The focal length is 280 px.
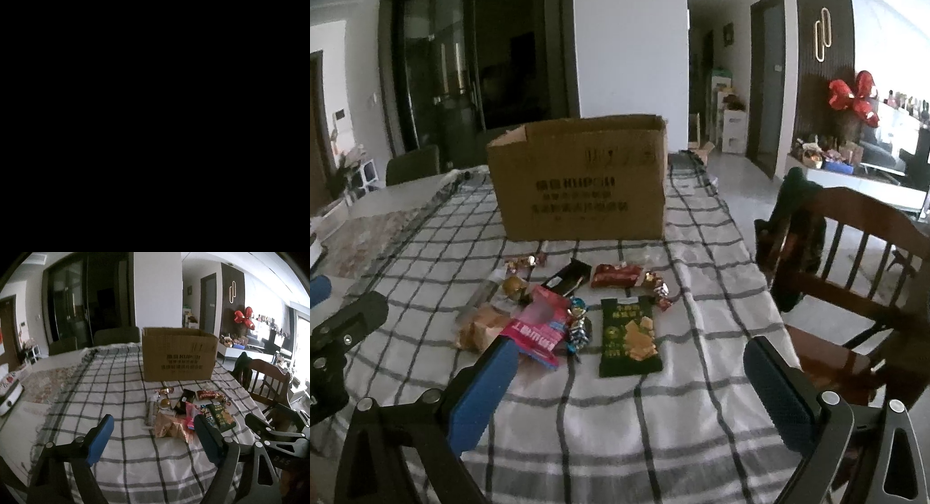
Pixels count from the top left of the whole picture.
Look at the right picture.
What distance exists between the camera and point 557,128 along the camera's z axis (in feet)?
1.406

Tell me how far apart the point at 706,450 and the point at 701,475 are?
0.064 feet

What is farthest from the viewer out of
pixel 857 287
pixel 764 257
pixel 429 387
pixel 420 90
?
pixel 420 90

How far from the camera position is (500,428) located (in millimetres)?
174

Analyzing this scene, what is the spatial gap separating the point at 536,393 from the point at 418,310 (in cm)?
21.3

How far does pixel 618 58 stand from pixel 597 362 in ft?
4.865

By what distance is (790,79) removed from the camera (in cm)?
180.4

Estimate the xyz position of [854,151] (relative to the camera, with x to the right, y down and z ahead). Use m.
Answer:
(2.057, -0.906, 1.676)

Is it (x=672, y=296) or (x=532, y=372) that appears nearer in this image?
(x=532, y=372)

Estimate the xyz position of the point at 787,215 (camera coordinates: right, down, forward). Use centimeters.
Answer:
(29.2, -6.5, 42.2)

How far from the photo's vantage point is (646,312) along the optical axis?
261mm

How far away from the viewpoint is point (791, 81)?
1793mm

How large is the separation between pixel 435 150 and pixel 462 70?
39.39 inches

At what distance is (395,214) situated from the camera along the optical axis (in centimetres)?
58.7

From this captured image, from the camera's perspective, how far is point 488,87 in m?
1.433

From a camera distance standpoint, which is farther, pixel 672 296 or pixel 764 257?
pixel 764 257

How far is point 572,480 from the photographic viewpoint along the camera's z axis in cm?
14.3

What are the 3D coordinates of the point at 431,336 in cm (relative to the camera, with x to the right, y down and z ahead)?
(-21.5, 9.4, 25.3)

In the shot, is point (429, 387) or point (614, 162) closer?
point (429, 387)

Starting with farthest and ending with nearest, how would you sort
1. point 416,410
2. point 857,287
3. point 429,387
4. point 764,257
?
point 857,287, point 764,257, point 429,387, point 416,410

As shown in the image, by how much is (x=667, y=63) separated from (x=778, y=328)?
4.764 ft

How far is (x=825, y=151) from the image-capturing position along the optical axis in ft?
5.980

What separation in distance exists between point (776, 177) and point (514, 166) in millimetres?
2795
